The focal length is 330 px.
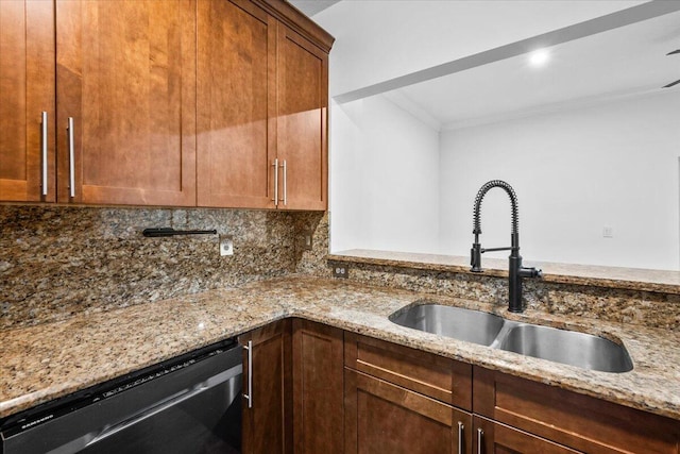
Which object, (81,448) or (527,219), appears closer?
(81,448)

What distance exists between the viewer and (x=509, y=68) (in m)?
2.76

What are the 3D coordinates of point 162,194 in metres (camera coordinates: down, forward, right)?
(-0.12, 1.22, -0.66)

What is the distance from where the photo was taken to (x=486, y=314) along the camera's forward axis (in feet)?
4.71

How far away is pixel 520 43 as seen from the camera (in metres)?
1.44

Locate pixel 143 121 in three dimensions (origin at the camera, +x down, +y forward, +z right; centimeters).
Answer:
(-38, 117, -70)

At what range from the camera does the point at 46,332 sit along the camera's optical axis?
1128 mm

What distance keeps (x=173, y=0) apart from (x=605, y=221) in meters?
4.25

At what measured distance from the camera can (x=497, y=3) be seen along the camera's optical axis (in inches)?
57.6

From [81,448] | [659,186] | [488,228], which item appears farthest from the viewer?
[488,228]

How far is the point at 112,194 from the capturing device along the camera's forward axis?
1.08m

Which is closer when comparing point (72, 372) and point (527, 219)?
point (72, 372)

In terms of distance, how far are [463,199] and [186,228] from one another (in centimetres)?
367

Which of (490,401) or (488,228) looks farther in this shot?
(488,228)

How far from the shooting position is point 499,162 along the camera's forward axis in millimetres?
4125

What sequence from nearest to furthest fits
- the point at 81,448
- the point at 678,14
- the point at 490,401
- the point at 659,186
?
the point at 81,448 → the point at 490,401 → the point at 678,14 → the point at 659,186

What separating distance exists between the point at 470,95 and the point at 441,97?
283 millimetres

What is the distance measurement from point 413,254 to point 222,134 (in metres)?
1.33

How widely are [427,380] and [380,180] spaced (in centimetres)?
224

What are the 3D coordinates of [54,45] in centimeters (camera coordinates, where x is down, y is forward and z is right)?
(-53, 96, -84)

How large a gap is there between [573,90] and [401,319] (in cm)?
332

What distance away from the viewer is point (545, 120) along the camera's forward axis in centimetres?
381

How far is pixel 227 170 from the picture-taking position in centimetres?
145
